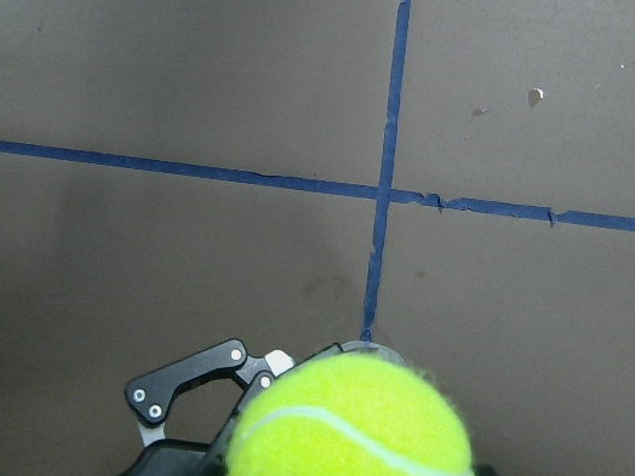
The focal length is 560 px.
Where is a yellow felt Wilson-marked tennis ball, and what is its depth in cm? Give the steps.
Location: (353, 416)
Edges: (241, 416), (457, 416)
Span in the image = 457 − 241 = 216 px
True span ≈ 6.7 cm
Distance = focal length × true span ÷ span in the image = 560 × 6.7 ÷ 216 = 17.4 cm
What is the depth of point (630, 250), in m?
0.412
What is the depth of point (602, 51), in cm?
43.7
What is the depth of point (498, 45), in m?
0.448
